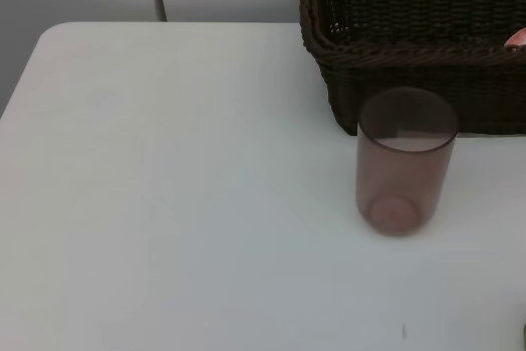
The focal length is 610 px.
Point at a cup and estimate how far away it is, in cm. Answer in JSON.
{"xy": [404, 160], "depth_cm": 39.8}
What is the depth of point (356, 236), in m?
0.471
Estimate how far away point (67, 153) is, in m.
0.522
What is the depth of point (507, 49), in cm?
46.3
